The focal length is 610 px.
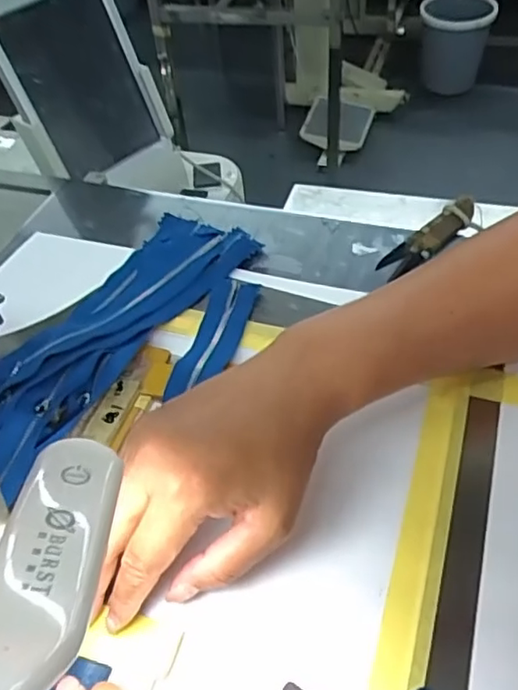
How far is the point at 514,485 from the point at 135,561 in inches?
8.19

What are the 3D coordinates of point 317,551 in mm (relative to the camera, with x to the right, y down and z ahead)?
(31, 109, 314)

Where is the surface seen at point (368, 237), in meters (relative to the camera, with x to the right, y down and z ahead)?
(0.086, -0.084, 0.482)

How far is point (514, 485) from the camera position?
12.95 inches

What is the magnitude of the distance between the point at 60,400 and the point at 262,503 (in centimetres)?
16.1

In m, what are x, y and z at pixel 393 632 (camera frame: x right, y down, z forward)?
(0.066, 0.141, 0.288)

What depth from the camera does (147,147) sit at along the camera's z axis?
0.723 meters

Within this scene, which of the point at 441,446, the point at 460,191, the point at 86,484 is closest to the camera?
the point at 86,484

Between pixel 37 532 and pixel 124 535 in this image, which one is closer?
pixel 37 532

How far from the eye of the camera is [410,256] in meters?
0.455

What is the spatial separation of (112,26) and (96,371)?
0.469 m

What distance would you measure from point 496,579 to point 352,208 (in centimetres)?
75.1

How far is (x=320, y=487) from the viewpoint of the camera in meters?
0.341

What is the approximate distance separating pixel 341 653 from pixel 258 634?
0.040 m

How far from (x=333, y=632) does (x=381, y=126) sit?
6.838 ft

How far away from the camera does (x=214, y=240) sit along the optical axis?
48.2 cm

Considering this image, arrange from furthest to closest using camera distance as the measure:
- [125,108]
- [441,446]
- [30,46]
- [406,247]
[125,108] → [30,46] → [406,247] → [441,446]

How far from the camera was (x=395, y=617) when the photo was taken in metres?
0.292

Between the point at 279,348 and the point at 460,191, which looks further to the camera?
the point at 460,191

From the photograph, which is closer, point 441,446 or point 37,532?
point 37,532

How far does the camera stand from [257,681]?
0.273 meters

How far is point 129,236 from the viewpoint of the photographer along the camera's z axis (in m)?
0.584

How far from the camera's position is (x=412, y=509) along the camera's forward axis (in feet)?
1.057
